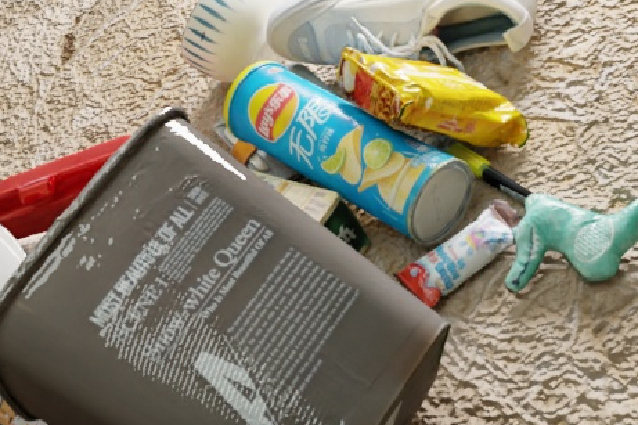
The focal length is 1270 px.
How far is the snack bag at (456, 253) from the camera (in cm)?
90.6
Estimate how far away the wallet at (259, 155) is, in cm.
109.9
